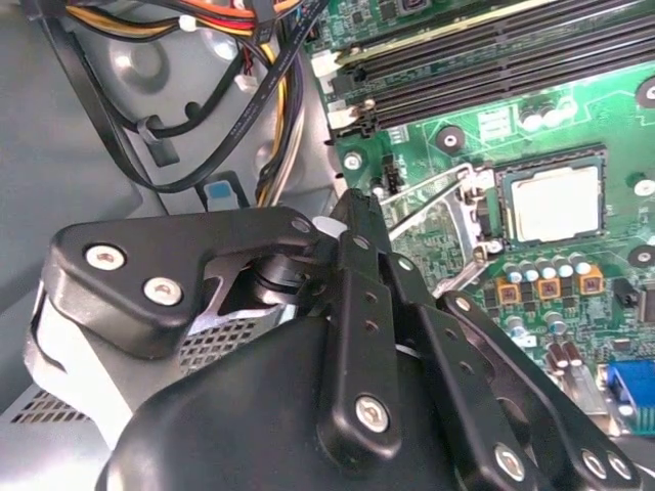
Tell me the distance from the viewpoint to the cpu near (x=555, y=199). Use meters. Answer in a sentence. The camera is separated from the cpu near (x=555, y=199) by 0.17 meters.
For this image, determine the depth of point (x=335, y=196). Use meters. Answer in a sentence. In this image, the depth of point (x=335, y=196) is roughly 0.21 meters.
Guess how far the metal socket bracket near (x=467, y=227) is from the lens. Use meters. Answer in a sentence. The metal socket bracket near (x=467, y=227) appears at a camera distance of 0.19 meters.
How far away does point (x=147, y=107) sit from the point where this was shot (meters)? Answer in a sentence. The distance from the camera to point (x=147, y=107) is 0.20 meters.
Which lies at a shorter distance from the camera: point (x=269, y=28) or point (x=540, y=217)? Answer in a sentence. Comparing how far point (x=269, y=28) and point (x=540, y=217) are from the camera, the nearer is point (x=269, y=28).
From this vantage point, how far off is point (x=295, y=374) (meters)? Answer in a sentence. The z-distance from the camera to point (x=295, y=374) is 0.07 meters.
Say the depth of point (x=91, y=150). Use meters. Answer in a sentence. Point (x=91, y=150) sits 0.19 meters from the camera.
